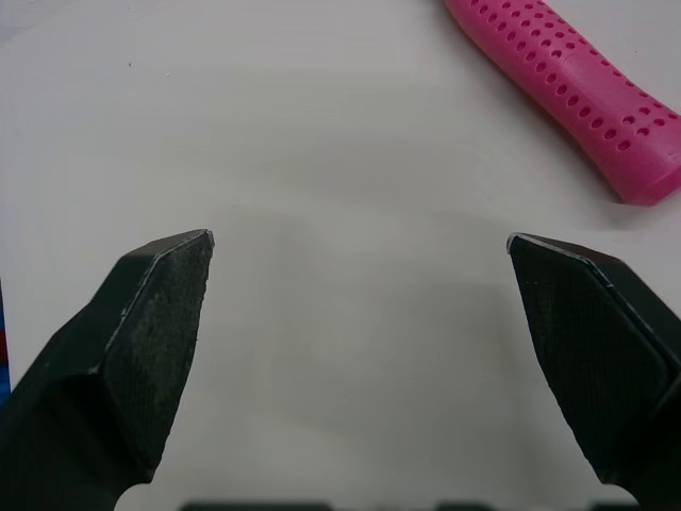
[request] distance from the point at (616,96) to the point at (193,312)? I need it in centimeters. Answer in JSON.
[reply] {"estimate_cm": 12.4}
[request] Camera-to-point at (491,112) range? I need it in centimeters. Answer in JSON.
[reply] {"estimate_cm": 14.0}
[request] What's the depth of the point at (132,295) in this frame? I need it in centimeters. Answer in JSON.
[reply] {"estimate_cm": 6.2}
